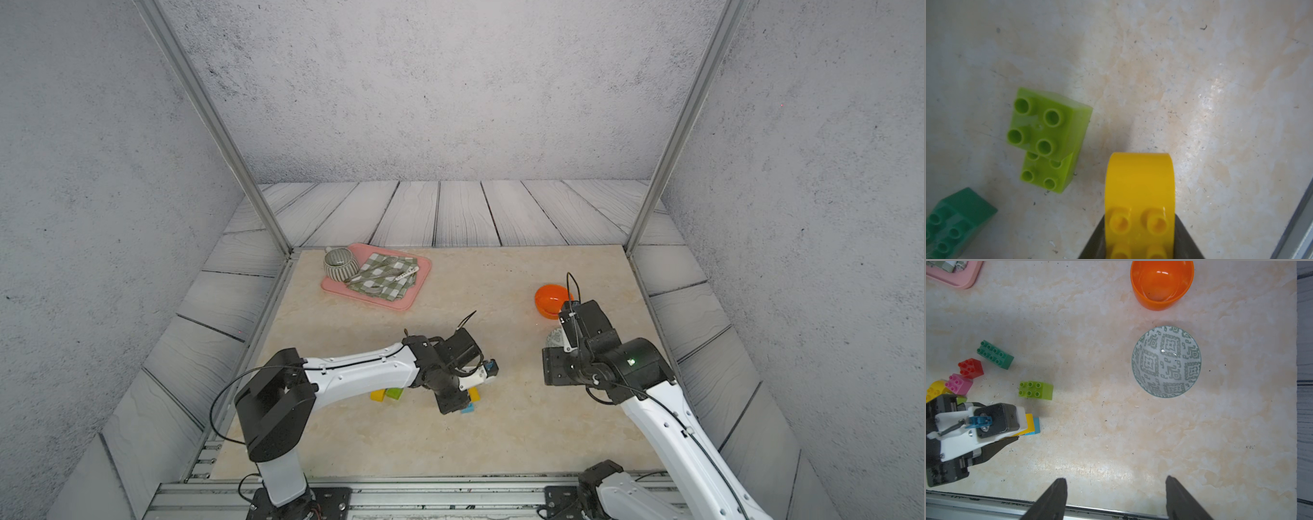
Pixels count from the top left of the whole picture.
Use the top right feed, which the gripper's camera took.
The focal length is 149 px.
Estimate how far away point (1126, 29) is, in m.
0.108
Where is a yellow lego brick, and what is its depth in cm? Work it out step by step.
Pixel: (1139, 181)
Endpoints: (1104, 205), (1174, 205)
Size in pixels = 1174 - 1104 = 70 px
Actual size ≈ 3.0 cm
Depth = focal length × actual size / size in pixels = 149 × 3.0 / 70 = 6.4 cm
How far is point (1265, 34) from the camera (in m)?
0.111
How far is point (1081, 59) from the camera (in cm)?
11.1
